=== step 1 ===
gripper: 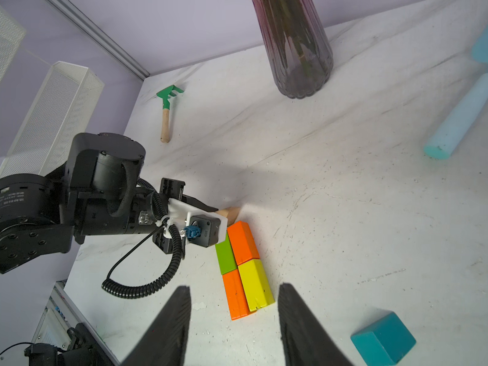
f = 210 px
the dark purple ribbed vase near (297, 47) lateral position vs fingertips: 9.5 centimetres right
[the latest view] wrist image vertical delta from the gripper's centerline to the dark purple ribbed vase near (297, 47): 11.4 centimetres up
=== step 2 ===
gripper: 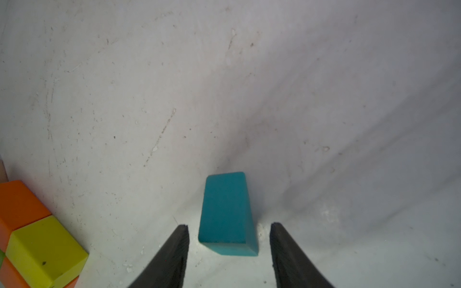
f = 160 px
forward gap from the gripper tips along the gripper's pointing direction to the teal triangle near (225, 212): 1.0 centimetres
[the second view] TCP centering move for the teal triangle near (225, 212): 0.2 centimetres left, 0.5 centimetres up
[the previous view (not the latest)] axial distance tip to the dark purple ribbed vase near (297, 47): 29.1 centimetres
